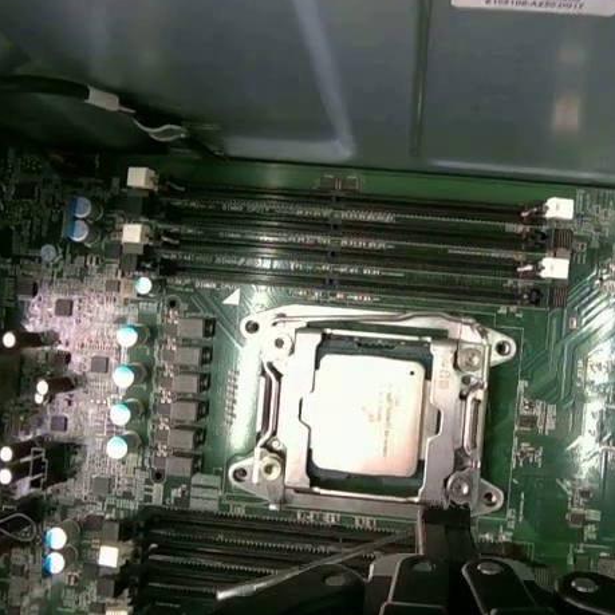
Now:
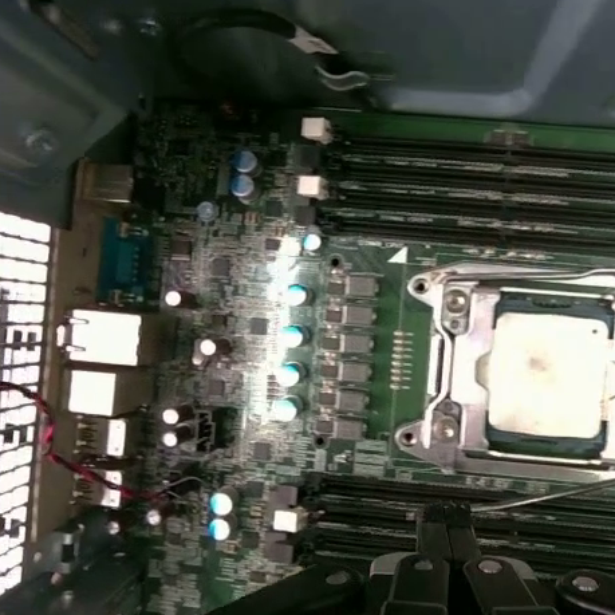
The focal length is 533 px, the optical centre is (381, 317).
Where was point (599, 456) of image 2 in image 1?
[417, 493]
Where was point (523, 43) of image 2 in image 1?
[308, 104]
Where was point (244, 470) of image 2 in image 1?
[85, 504]
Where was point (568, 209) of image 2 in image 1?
[394, 253]
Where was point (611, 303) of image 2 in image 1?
[430, 345]
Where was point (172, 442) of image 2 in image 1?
[6, 479]
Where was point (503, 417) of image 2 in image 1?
[324, 455]
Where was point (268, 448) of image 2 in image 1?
[109, 482]
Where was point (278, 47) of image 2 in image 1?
[83, 106]
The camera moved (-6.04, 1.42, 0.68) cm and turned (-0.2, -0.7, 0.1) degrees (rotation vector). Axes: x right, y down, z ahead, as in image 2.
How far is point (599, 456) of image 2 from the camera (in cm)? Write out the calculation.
In image 1: (417, 493)
Lens distortion: small
Without the rotation = (417, 493) rotated by (0.2, 0.7, -0.1) degrees = (424, 491)
Parallax in x = 424 - 599 = -175 px
Pixels from centre = 424 - 381 = 43 px
Depth = (focal length * move right - pixels from centre * move ahead) / parallax = (533 * (-6.04) - 43 * 0.68) / (-175) = (-3219.32 - 29.24) / (-175) = -3248.56 / (-175) = 18.6 cm
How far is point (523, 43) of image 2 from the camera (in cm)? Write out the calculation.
In image 1: (308, 104)
Lens distortion: small
Without the rotation = (308, 104) rotated by (0.2, 0.7, -0.1) degrees = (314, 102)
Parallax in x = 314 - 523 = -209 px
Pixels from centre = 314 - 381 = -67 px
Depth = (focal length * move right - pixels from centre * move ahead) / parallax = (533 * (-6.04) - (-67) * 0.68) / (-209) = (-3219.32 - (-45.56)) / (-209) = -3173.76 / (-209) = 15.2 cm
